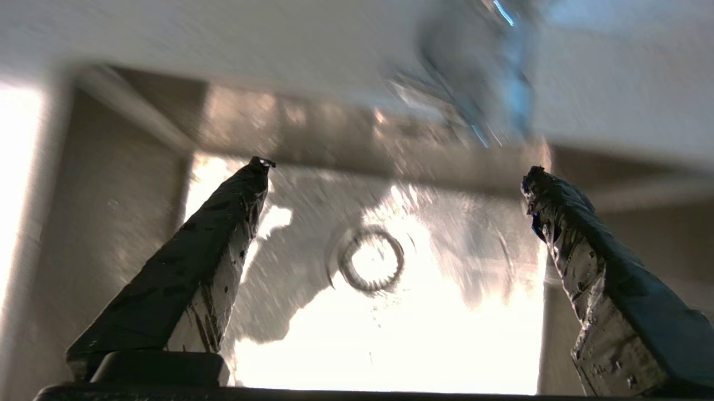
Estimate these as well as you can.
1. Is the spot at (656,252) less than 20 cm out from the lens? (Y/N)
N.
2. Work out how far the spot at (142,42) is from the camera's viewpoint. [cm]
23.0 cm.
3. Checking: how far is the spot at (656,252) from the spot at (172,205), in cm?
50.1 cm.
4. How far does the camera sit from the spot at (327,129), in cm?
30.6 cm.
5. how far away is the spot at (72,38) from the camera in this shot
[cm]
22.3 cm.
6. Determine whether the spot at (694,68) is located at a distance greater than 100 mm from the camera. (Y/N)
Y.
